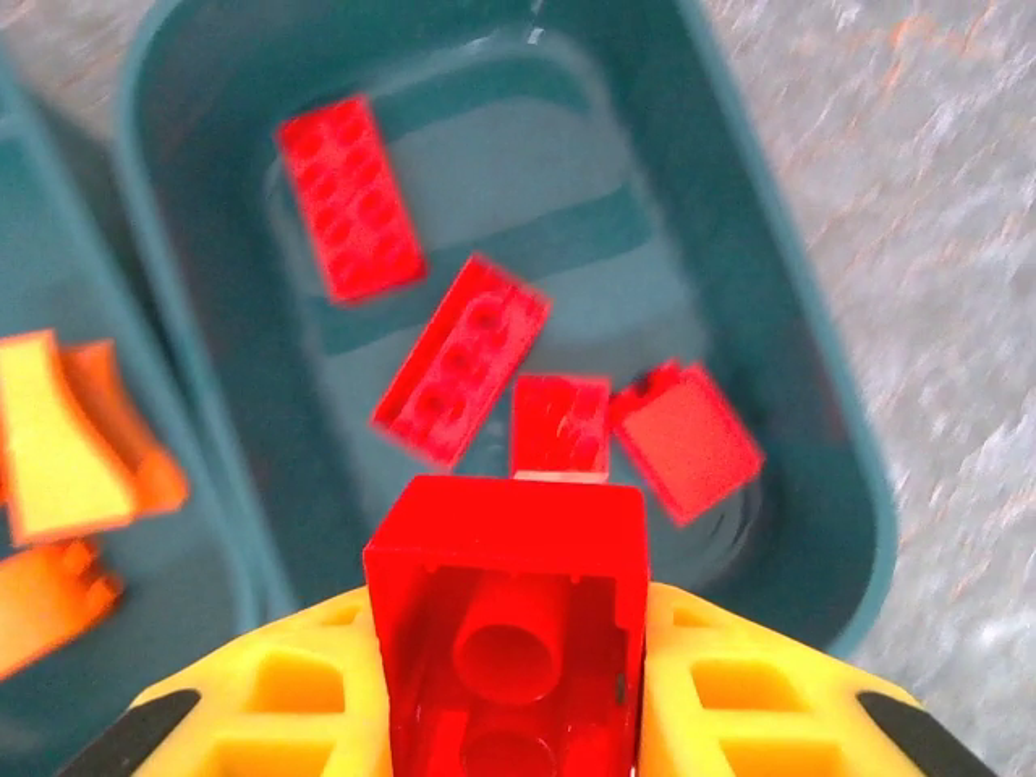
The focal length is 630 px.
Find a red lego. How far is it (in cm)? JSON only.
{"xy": [505, 573], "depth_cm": 7.3}
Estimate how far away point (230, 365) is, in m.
0.182
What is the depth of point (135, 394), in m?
0.230
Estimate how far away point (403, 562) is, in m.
0.072
